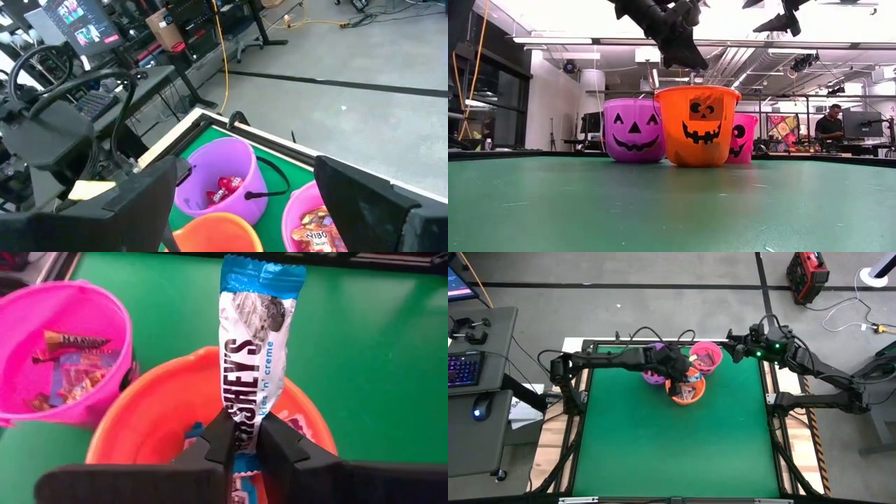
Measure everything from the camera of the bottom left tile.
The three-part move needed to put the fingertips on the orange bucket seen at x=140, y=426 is 8 cm to the left, 4 cm down and 6 cm forward.
